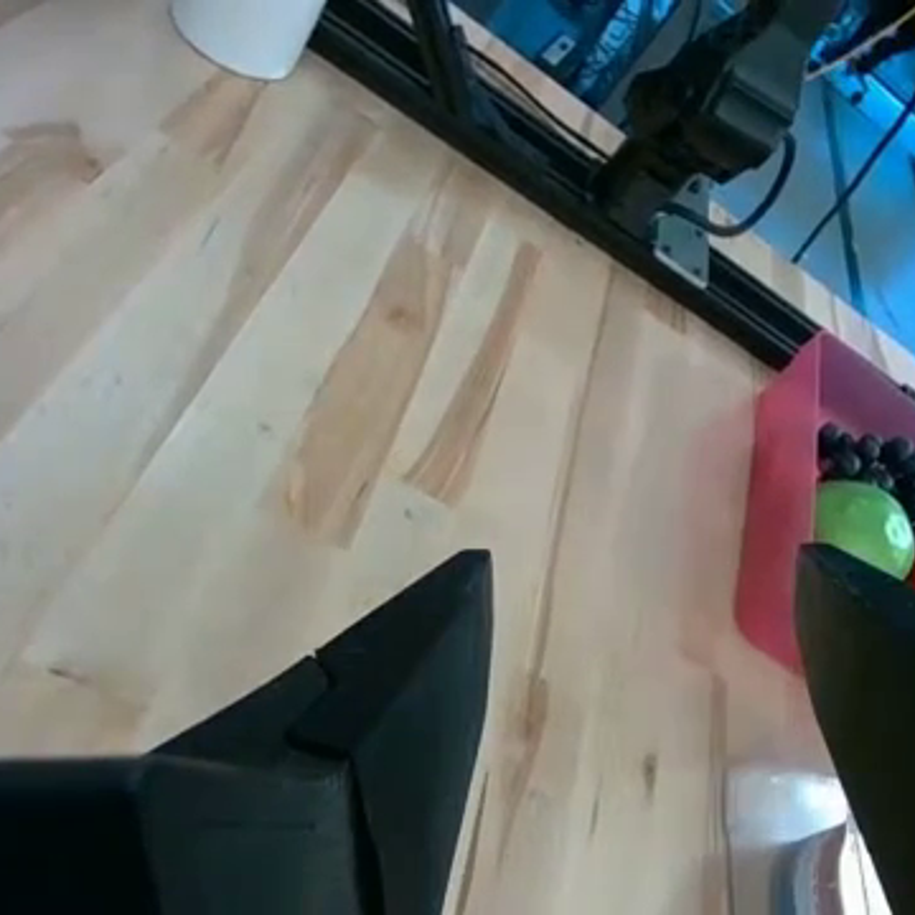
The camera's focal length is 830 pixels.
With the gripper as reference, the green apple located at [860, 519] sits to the right.
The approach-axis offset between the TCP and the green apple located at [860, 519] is 0.340 metres.
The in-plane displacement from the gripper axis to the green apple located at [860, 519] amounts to 0.150 metres to the right and 0.150 metres down.
